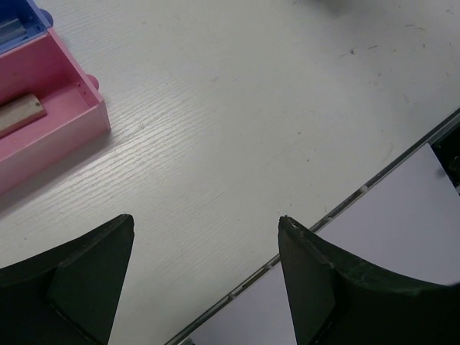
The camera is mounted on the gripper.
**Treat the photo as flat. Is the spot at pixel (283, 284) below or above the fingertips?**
below

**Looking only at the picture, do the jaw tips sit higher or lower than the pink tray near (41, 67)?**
lower

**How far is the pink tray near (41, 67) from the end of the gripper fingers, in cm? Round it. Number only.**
24

